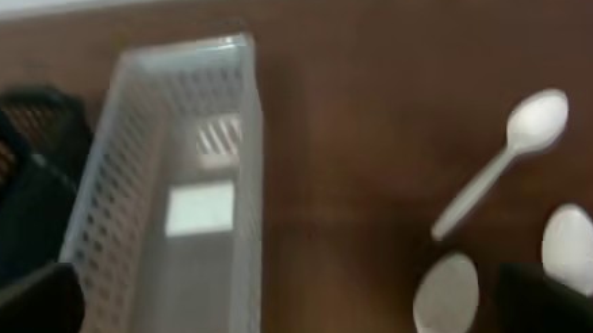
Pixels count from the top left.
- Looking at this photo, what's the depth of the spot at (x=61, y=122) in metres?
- 0.379 m
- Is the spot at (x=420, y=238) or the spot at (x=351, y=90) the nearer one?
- the spot at (x=420, y=238)
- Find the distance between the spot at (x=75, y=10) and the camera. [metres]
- 0.605 m
